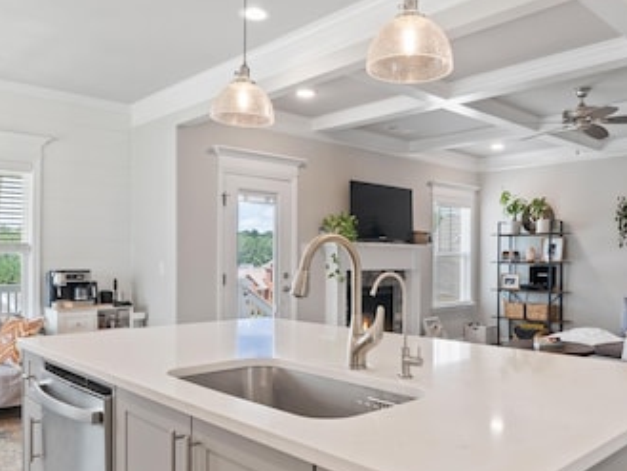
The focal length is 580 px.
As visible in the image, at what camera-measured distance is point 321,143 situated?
618 cm

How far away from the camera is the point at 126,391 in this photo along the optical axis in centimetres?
168

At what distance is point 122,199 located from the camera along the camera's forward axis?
565cm

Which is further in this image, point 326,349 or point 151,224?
point 151,224

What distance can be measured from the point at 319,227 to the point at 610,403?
190 inches

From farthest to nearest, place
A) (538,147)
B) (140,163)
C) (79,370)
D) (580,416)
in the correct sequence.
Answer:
1. (538,147)
2. (140,163)
3. (79,370)
4. (580,416)

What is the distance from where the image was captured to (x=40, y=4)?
11.6ft

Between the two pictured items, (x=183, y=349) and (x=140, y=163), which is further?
(x=140, y=163)

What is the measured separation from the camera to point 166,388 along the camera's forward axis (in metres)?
1.54

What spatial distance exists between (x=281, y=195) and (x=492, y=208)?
3600 mm

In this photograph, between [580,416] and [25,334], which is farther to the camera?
[25,334]

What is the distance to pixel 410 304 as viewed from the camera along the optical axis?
700 centimetres

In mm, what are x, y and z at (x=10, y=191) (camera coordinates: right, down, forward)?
(-2552, -360, 5103)

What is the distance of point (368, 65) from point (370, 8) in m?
1.38

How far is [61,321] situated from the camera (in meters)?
4.80

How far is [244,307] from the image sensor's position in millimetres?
5587

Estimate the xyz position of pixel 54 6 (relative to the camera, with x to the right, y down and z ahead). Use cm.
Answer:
(-151, -133, 357)

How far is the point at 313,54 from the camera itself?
12.3 feet

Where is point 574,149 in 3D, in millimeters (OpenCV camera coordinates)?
(3146, -1023, 6829)

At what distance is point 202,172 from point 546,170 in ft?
14.8

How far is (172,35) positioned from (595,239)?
5.42 meters

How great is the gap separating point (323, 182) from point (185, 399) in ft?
16.0

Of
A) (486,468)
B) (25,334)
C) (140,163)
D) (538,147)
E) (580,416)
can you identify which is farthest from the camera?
(538,147)
